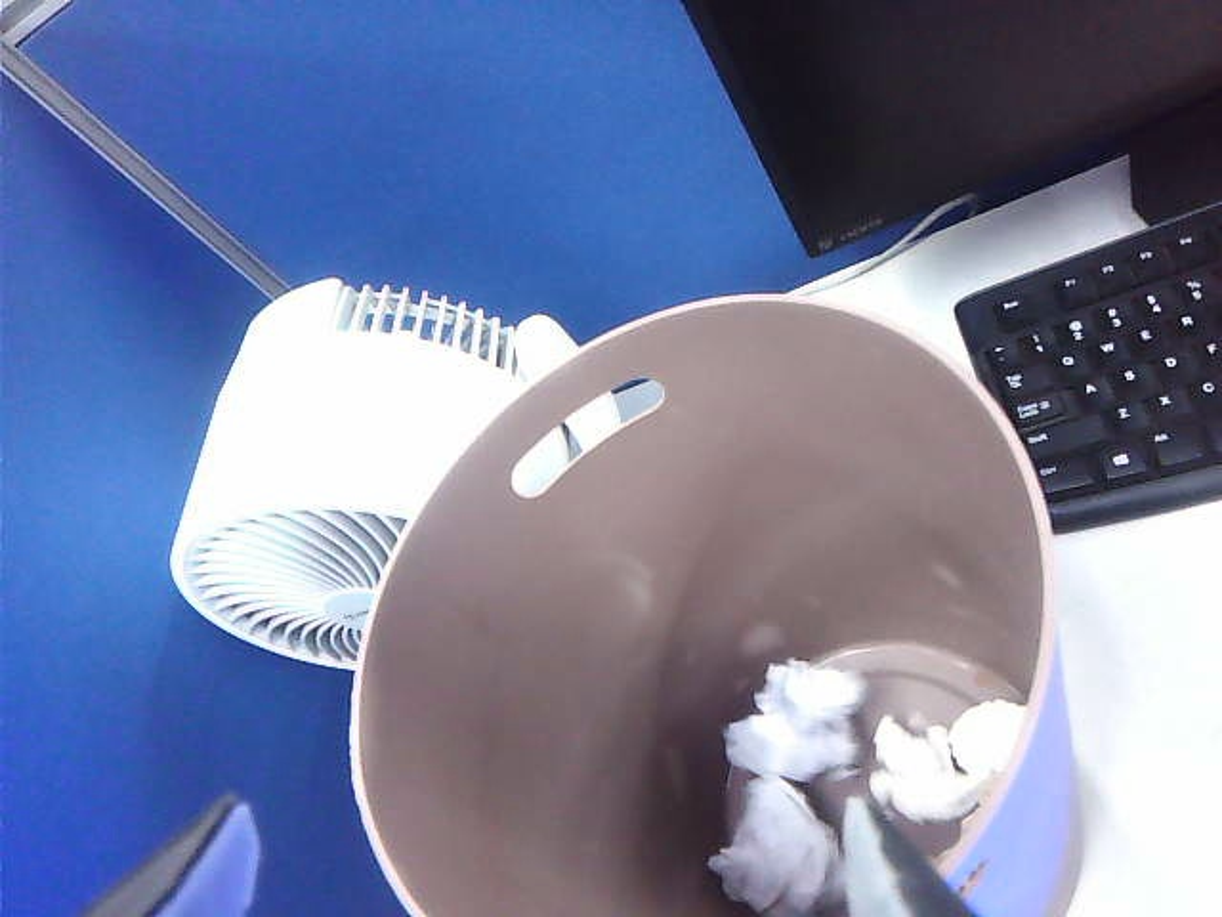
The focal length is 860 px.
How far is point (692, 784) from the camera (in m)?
0.426
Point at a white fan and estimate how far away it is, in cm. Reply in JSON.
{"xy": [354, 396], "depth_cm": 41.0}
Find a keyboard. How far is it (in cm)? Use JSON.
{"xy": [1096, 348], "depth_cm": 46.6}
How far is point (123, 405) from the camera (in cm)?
49.8
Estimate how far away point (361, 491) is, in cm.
38.6
